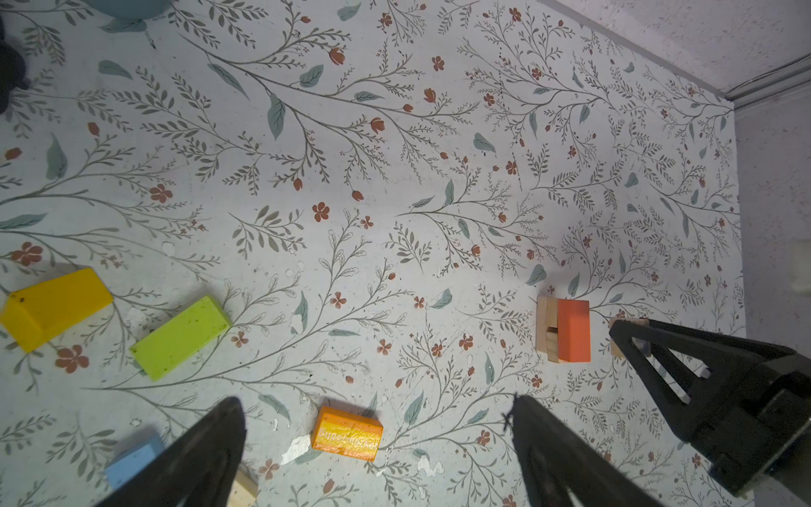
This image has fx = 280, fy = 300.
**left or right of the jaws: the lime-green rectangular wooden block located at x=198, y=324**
left

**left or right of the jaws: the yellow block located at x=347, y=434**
left

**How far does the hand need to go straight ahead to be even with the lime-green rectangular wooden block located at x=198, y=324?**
4 inches

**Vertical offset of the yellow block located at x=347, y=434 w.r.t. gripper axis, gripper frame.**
6 inches down

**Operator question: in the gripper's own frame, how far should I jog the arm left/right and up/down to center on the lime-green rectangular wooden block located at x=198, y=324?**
5 inches left, then 2 inches down

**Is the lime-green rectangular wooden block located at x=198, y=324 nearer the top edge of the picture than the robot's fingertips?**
yes

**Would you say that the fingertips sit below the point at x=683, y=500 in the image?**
no

